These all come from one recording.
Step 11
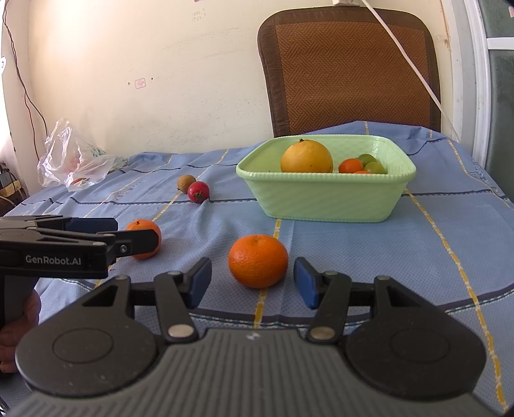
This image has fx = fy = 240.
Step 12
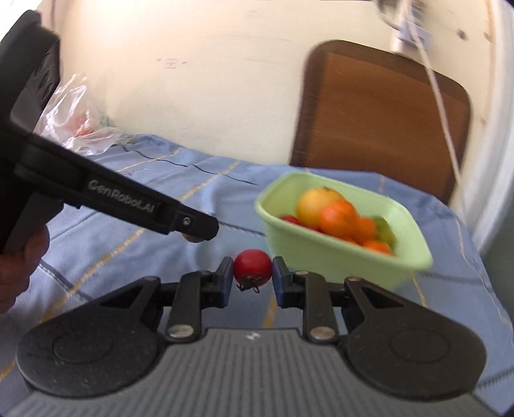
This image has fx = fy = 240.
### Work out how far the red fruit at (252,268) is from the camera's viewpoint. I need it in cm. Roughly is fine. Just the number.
13

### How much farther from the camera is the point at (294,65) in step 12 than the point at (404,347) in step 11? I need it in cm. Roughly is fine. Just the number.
35

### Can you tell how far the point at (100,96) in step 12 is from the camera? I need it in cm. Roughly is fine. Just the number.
55

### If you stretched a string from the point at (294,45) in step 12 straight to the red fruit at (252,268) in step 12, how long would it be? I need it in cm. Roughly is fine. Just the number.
43

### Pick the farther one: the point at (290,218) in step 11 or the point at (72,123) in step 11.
point at (72,123) in step 11

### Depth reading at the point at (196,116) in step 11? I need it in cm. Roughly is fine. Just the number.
53

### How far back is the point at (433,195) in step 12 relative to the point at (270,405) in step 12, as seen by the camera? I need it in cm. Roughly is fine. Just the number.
36

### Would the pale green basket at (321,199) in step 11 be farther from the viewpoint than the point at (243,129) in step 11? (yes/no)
No.

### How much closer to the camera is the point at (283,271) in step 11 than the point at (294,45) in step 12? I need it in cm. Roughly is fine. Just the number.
23

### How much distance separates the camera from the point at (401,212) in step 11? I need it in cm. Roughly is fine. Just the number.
21

